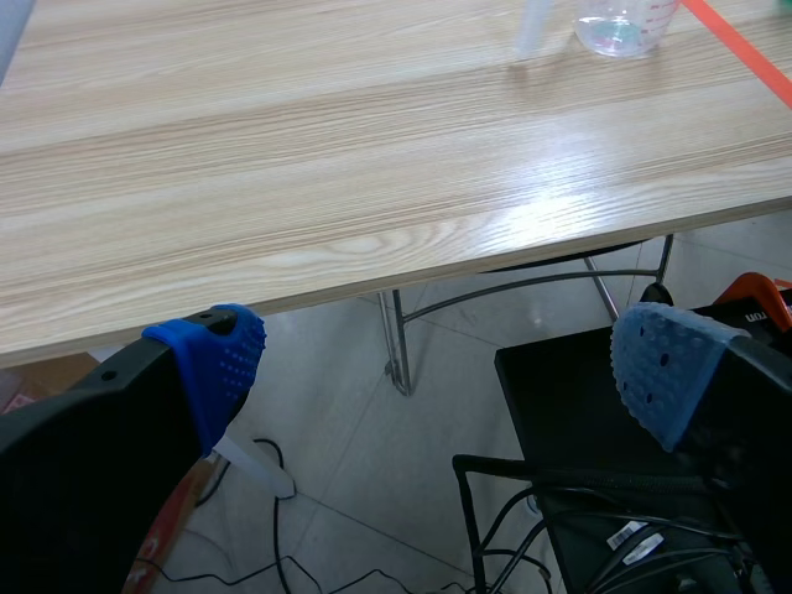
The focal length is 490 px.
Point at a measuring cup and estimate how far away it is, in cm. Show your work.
Location: (614, 27)
Opposite edges: (576, 28), (666, 28)
Size in the image = 666 - 576 = 90 px
Actual size ≈ 7.1 cm
Depth = focal length * actual size / size in the image = 490 * 7.1 / 90 = 38.7 cm
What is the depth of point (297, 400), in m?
1.065
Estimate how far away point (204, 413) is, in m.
0.097
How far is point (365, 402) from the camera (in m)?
1.047
